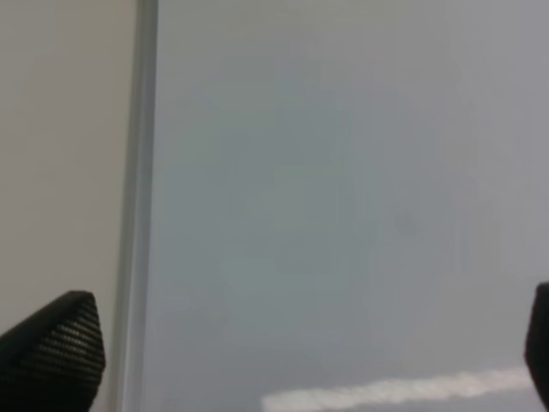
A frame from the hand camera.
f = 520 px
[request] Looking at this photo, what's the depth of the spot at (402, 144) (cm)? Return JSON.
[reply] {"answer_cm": 48.5}
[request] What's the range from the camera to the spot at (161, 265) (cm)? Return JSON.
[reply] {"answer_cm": 43.0}
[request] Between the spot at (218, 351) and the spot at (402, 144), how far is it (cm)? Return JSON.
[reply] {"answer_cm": 24.8}
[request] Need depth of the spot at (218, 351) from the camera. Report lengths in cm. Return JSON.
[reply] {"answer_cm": 40.2}
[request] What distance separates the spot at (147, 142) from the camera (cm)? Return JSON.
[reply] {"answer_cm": 48.4}
